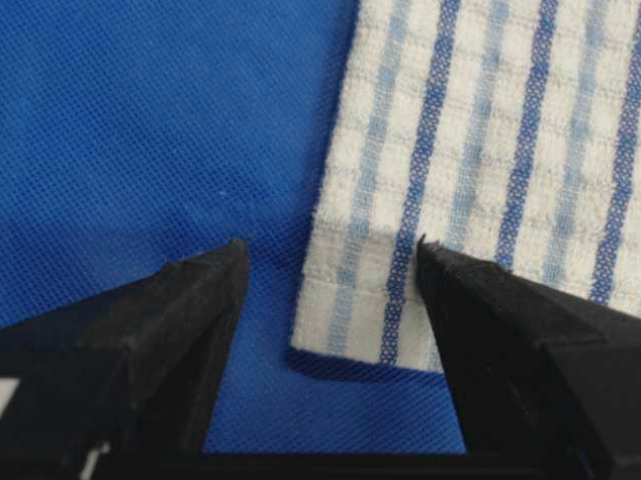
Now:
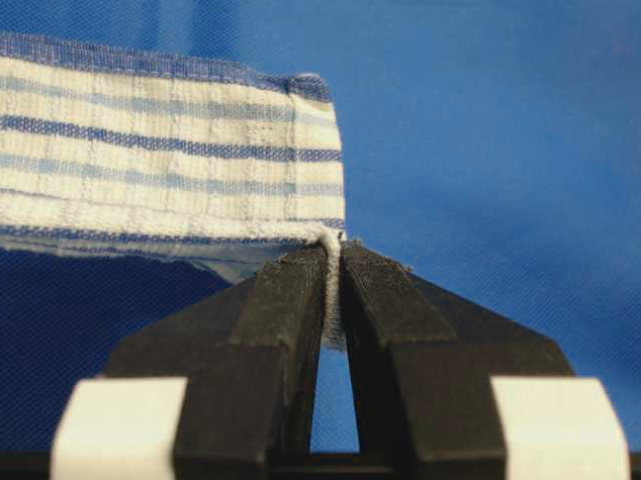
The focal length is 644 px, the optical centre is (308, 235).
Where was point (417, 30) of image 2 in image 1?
out of view
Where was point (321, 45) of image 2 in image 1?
out of view
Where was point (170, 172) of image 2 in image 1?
out of view
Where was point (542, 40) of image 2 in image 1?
out of view
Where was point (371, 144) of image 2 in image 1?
out of view
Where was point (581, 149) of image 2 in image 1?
out of view
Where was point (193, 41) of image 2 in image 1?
out of view
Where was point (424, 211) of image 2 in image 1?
out of view
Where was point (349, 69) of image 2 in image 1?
out of view
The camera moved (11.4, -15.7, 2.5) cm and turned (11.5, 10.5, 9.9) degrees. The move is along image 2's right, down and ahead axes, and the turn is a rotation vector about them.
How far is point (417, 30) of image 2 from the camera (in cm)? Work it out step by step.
In image 1: out of view, so can't triangulate
Estimated depth ≈ 26.7 cm
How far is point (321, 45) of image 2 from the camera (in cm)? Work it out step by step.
In image 1: out of view, so can't triangulate
Estimated depth ≈ 25.2 cm
